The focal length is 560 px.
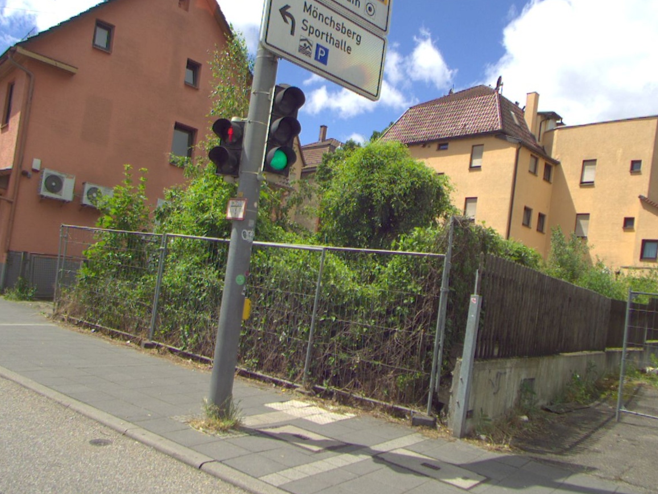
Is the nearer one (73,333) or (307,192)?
(73,333)

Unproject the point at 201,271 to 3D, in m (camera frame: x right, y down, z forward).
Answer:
(-2.21, 0.42, 9.59)

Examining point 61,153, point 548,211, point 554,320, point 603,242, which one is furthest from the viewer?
point 548,211

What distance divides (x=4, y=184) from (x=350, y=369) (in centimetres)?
1292

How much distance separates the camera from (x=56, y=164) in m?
16.3

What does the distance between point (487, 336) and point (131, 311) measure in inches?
264

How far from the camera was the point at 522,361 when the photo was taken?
25.1 ft

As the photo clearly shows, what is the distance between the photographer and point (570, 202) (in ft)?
115

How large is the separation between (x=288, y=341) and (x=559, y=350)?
4573 millimetres

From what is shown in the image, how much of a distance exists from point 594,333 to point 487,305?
6428mm

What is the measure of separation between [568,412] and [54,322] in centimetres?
966

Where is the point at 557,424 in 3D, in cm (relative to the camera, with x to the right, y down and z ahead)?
(321, 241, 786)

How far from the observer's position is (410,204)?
39.5ft

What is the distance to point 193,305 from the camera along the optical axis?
9366 mm

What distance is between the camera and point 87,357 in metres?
8.02

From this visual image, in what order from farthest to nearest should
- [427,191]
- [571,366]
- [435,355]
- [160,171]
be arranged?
[160,171] → [427,191] → [571,366] → [435,355]

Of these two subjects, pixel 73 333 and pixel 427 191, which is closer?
pixel 73 333

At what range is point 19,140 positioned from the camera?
1565 centimetres

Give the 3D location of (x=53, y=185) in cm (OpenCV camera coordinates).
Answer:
(-778, -165, 1579)

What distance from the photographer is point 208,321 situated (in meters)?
8.88

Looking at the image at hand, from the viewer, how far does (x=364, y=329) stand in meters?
7.31

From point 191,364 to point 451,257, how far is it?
4433mm

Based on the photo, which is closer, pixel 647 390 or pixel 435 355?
pixel 435 355
